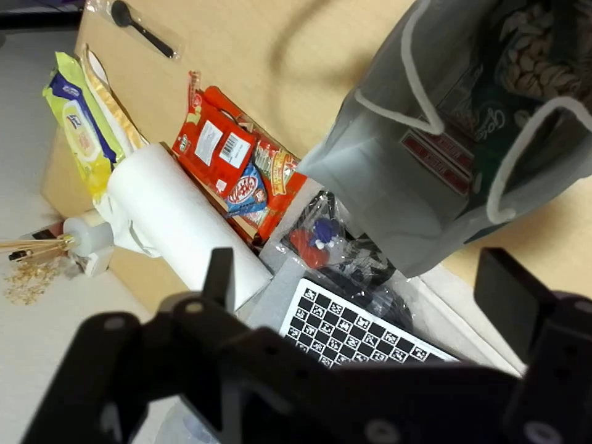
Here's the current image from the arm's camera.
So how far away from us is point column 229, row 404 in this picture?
9.7 cm.
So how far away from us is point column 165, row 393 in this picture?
11.5 cm.
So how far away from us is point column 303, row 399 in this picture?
7.8 cm.
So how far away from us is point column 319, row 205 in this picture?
60.6 cm.
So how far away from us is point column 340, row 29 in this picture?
55.1 cm.
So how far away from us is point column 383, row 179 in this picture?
40.2 cm.
